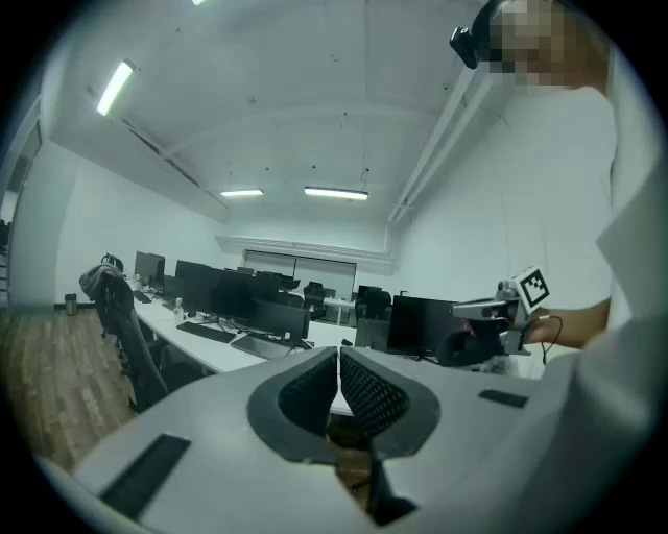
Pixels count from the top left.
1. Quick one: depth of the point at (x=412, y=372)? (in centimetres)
6.6 centimetres.
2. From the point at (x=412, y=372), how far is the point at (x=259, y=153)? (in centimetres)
376.1 centimetres.
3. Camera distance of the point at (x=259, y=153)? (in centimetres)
258.6 centimetres.
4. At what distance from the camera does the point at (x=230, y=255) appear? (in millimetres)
4576 millimetres.
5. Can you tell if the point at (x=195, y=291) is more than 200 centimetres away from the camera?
No.
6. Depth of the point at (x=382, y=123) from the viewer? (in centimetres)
175.2 centimetres.
